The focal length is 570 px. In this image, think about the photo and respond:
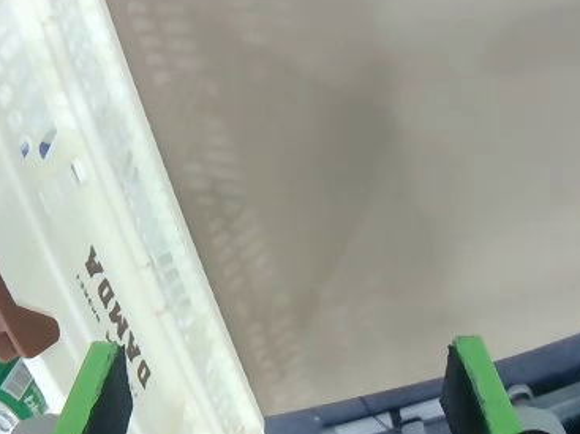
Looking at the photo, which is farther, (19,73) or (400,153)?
(400,153)

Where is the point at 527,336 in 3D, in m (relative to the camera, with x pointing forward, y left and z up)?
(0.401, -0.179, -0.091)

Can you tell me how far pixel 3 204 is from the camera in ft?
0.581

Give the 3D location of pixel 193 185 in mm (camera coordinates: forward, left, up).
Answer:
(362, 61, 20)

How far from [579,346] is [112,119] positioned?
5.021 ft

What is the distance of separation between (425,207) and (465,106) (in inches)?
2.74

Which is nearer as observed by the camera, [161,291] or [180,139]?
[161,291]

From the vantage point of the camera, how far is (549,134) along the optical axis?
34.2cm

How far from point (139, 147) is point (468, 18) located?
211mm

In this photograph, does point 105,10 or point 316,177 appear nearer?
point 105,10

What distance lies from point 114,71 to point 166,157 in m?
0.066

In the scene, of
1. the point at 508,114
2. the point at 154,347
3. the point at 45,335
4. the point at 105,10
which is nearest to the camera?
the point at 45,335

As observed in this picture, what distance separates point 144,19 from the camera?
32.2 cm

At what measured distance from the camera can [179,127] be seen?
34.7cm

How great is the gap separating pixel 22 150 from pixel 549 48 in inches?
11.81

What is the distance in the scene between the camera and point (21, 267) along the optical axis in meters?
0.178

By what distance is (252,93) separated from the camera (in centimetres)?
33.8

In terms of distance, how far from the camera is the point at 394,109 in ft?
1.115

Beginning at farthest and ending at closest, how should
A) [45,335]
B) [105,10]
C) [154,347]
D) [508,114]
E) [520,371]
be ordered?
[520,371], [508,114], [105,10], [154,347], [45,335]

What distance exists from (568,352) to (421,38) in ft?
4.685

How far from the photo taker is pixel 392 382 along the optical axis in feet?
1.376

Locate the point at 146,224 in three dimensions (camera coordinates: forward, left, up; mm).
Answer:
(323, 82, -5)

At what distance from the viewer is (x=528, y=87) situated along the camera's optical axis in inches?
13.03
